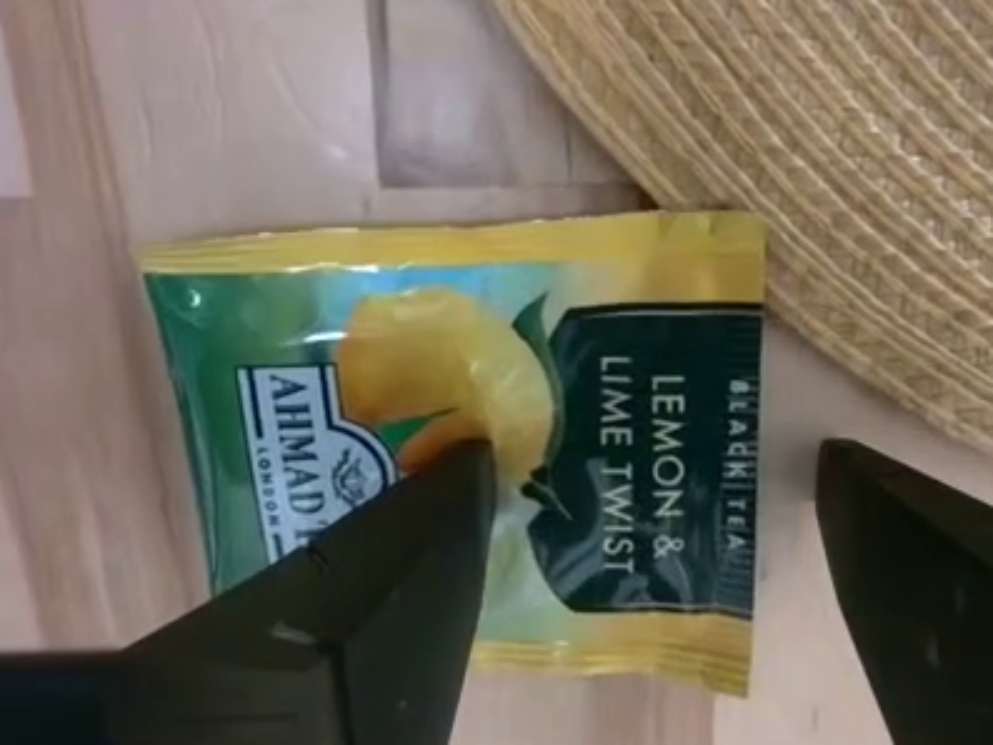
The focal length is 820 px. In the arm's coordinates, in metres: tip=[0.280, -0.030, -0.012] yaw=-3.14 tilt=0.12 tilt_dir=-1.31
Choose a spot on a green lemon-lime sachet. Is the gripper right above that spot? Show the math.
Green lemon-lime sachet: at (524, 463)
Spot straight below the gripper: (671, 483)
Gap right in the image ≈ -0.019 m
Gap up in the image ≈ 0.005 m
Image right, in the arm's axes = (cos(yaw), sin(yaw)) = (cos(-3.14), sin(-3.14)) = (-1.000, -0.002)
Image up, in the arm's axes = (-sin(yaw), cos(yaw)) = (0.002, -1.000)
Move = gap right × image right + gap up × image up = -0.019 × (-1.000, -0.002) + 0.005 × (0.002, -1.000) = (0.019, -0.005) m
Target = tip + move = (0.280, -0.030) + (0.019, -0.005) = (0.299, -0.035) m
Distance to move = √(0.019² + (-0.005)²) = 0.01965 m
Lined up (within 0.02 m)? 0.01965 < 0.02, so yes
